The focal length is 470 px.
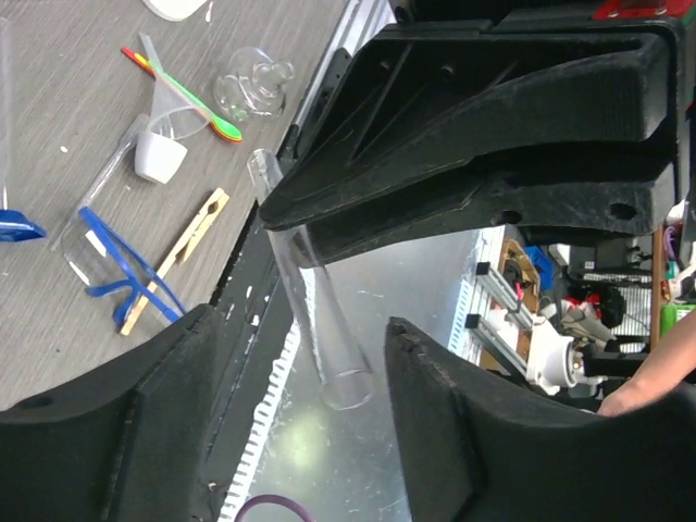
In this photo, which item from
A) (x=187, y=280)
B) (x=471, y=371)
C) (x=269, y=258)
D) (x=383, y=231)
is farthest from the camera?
(x=269, y=258)

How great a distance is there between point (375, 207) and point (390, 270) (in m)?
0.56

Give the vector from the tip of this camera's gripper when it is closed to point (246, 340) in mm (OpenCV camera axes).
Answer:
(-97, 70, 365)

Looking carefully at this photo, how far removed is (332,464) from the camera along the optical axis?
60.3cm

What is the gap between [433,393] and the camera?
92 mm

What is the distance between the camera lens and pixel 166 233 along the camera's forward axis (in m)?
0.45

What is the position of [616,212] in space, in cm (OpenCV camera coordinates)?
(8.0, -1.5, 14.8)

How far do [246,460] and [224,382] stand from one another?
0.299 feet

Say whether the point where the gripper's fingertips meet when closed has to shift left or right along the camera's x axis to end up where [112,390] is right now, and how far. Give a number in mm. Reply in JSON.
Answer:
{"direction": "left", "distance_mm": 24}

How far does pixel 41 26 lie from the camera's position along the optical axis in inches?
14.61

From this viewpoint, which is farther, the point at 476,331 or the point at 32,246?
the point at 476,331

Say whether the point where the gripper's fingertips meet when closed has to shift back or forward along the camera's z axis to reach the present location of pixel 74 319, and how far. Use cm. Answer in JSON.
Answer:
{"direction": "forward", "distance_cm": 22.9}

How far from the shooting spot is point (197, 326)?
120mm

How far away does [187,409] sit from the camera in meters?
0.11

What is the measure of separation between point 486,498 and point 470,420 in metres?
0.01

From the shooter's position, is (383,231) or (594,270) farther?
(594,270)

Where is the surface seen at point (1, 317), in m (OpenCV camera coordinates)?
(-0.265, 0.043, 0.337)

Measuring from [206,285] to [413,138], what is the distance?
1.250ft

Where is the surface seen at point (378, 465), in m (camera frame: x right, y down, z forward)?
(0.043, 0.293, 0.674)

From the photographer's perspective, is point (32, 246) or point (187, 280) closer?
point (32, 246)

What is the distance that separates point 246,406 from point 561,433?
496 millimetres

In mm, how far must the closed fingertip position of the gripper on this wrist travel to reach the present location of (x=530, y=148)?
94

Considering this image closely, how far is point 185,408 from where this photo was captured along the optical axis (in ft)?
0.35

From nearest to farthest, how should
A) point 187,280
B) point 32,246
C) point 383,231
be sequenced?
1. point 383,231
2. point 32,246
3. point 187,280

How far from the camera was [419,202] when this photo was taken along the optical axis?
0.17 meters

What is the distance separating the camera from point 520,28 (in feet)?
0.45

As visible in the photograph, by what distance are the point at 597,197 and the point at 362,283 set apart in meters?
0.54
